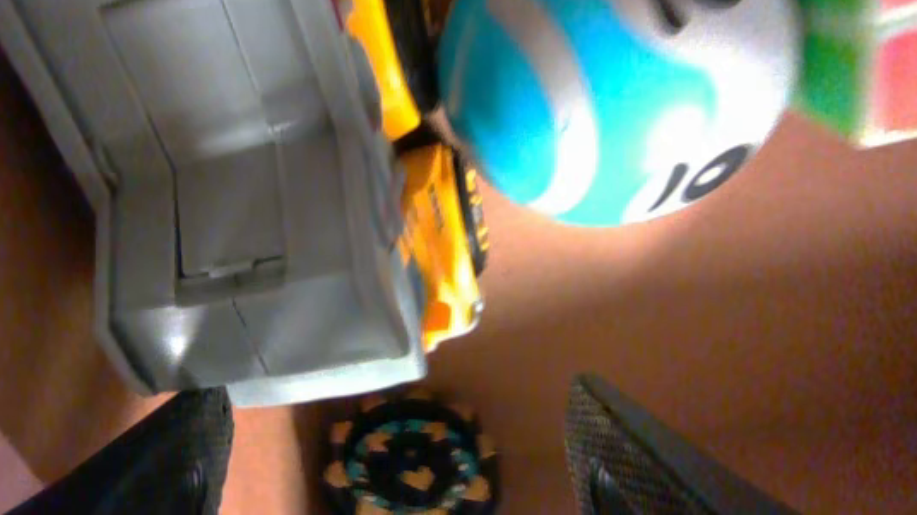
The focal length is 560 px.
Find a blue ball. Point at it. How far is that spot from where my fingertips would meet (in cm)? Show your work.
Where the fingertips would meet: pixel (396, 405), depth ≈ 9.5 cm
Blue ball: pixel (618, 53), depth ≈ 7.6 cm
Forward = object depth − fingertip depth = 7.6 − 9.5 = -1.9 cm
Right of the fingertips ≈ 3.1 cm
Down from the fingertips ≈ -5.5 cm
Straight-line distance = √(forward² + right² + down²) = √((-1.9)² + 3.1² + (-5.5)²) = 6.6 cm
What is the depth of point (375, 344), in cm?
8.0
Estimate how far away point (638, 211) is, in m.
0.091
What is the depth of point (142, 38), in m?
0.076
